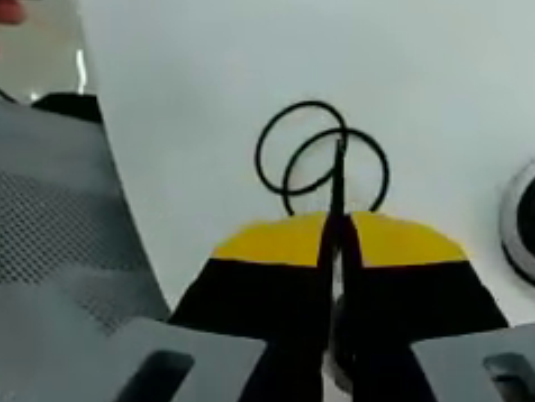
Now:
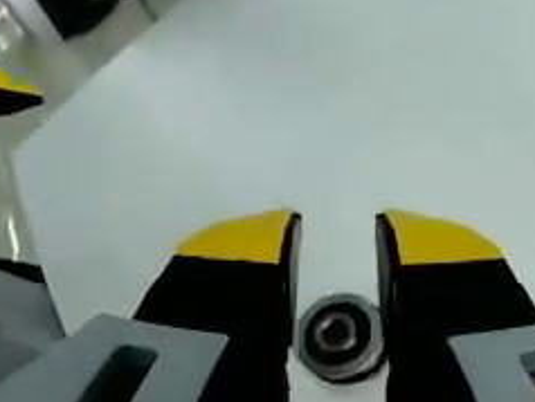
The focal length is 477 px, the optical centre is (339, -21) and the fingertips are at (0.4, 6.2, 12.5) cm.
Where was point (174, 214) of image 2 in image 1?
[241, 45]
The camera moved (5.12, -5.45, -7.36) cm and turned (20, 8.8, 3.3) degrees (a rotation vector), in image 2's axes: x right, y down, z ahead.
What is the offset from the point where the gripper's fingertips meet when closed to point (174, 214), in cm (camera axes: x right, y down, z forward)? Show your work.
Same point in image 1: (241, 45)
Lens distortion: too large to triangulate
Depth by eye ≈ 28.6 cm
Right of the camera ≈ -11.4 cm
Down from the camera ≈ 16.2 cm
From the fingertips = (right, down, depth) − fingertips = (-11.4, 16.2, 28.6) − (0.4, 6.2, 12.5) = (-11.8, 10.0, 16.1) cm
Between the fingers? no
